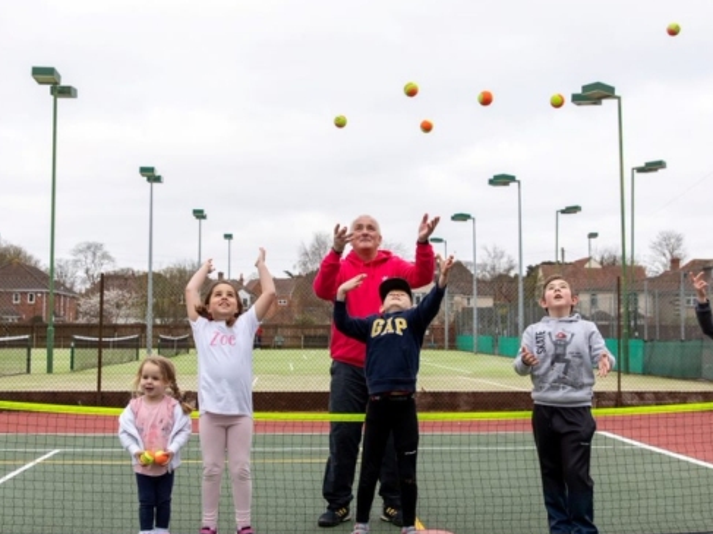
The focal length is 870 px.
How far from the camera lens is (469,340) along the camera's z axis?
4226 centimetres

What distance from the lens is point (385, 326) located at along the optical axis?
5.44 metres

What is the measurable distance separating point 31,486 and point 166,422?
9.62 ft

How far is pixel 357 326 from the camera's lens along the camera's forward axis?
5.56m

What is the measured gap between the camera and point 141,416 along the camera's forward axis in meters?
5.44

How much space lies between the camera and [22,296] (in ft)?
217

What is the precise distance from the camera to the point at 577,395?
5.31m

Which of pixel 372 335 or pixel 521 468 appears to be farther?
pixel 521 468

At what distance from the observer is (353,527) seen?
5.90m

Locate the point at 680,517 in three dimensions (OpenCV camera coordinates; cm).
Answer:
(240, 185, 644)

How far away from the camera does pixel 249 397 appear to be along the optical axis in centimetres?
547

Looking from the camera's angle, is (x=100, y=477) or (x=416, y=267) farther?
(x=100, y=477)

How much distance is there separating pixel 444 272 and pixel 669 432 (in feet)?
26.5

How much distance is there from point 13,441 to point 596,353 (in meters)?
8.18

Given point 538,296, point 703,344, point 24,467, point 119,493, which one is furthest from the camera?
point 538,296

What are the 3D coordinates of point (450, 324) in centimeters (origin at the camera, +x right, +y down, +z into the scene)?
(472, 288, 4369)

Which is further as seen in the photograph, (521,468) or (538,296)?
(538,296)

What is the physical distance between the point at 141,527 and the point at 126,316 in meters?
34.8

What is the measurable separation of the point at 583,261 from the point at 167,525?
7736cm

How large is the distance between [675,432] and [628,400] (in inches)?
153

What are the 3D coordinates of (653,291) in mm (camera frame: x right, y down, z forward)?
(8480, 711, 24762)

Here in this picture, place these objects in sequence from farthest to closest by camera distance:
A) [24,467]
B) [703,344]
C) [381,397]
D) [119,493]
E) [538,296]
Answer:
[538,296] → [703,344] → [24,467] → [119,493] → [381,397]

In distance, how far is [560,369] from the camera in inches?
212
